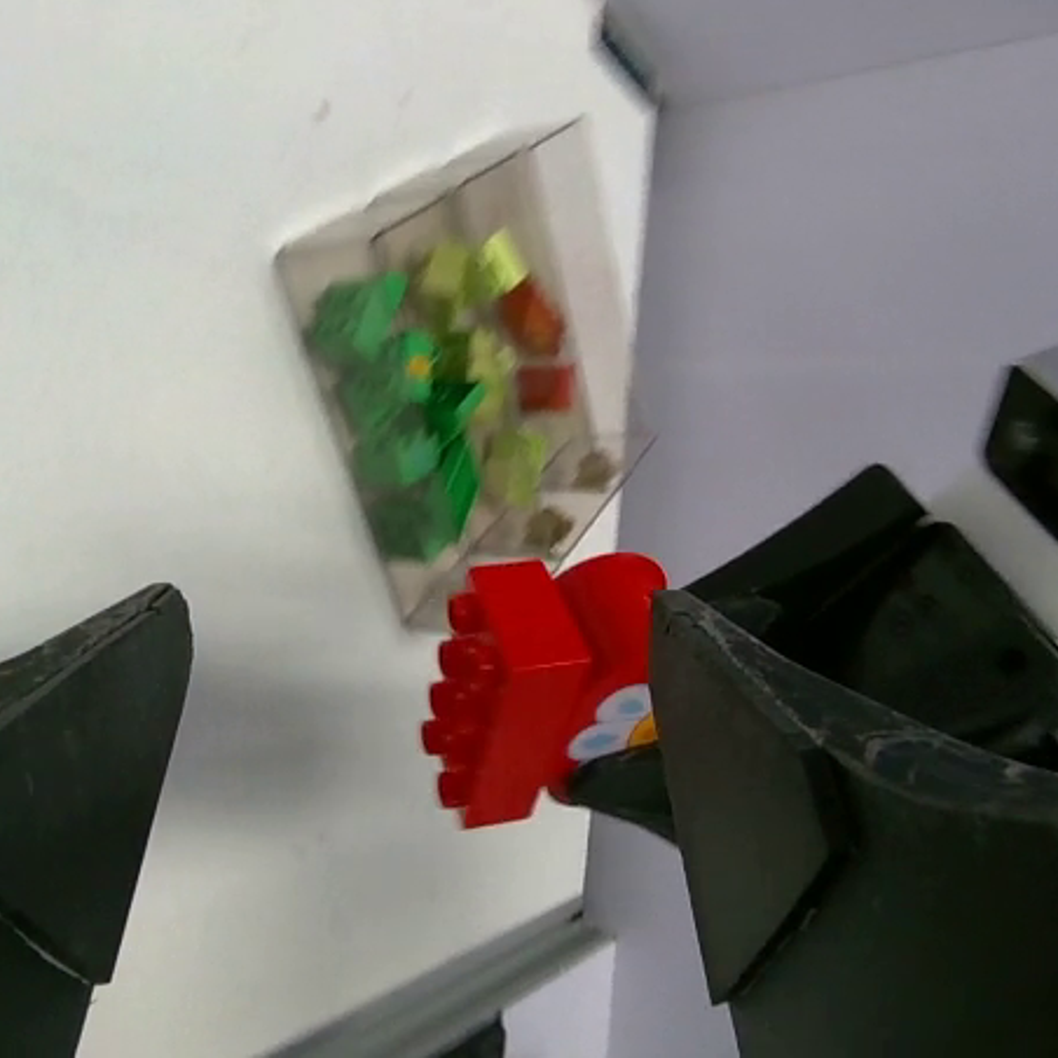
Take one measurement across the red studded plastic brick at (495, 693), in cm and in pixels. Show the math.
Physical size ≈ 3.2 cm
Endpoints: (440, 681), (572, 710)
Size in pixels = √((572 − 440)² + (710 − 681)²) = 135 px
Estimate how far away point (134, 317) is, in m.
0.38
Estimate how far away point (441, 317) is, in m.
0.51
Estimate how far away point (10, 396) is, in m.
0.34
